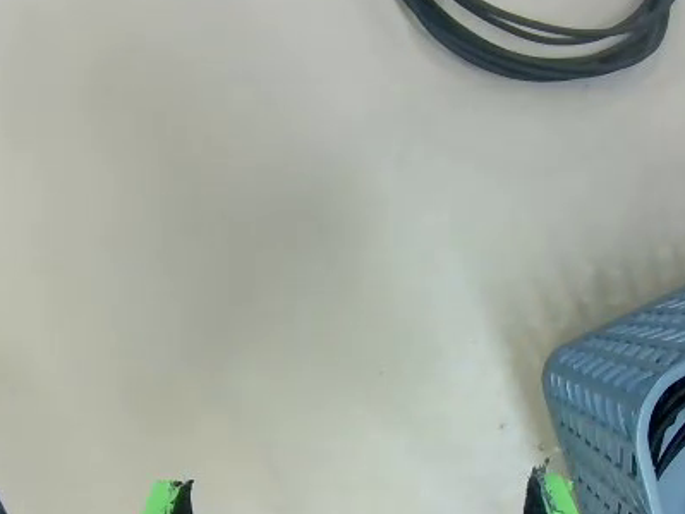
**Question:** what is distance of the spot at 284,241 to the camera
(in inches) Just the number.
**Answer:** 12.1

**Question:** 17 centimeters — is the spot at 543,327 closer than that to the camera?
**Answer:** no

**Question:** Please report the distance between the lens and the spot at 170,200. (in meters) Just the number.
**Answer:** 0.305

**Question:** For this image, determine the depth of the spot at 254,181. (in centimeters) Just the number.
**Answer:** 30.6

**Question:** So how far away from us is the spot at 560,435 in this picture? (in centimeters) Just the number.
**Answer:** 30.1

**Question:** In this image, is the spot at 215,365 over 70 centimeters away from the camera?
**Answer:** no

